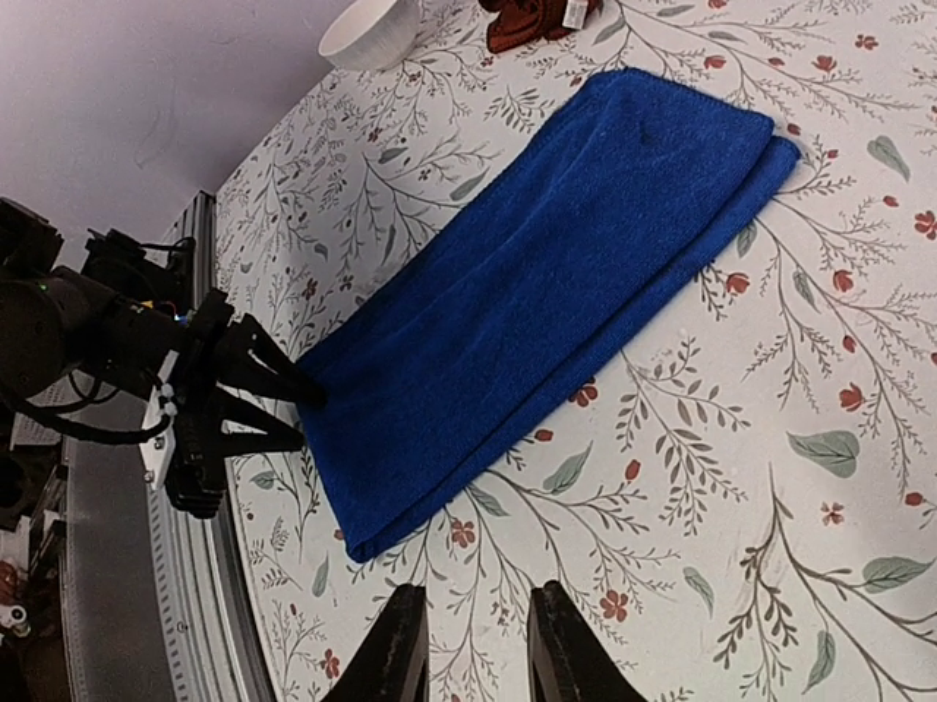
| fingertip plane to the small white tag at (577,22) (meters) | 0.34 |
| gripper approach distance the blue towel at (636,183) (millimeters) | 204 |
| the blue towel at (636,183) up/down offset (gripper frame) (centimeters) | 6 up |
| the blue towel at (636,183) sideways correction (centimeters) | 9 to the right |
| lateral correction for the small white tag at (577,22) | right |
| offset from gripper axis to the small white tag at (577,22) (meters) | 0.08 to the right; 0.18 up |
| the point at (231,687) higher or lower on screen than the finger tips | lower |
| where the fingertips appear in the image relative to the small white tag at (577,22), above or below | below |
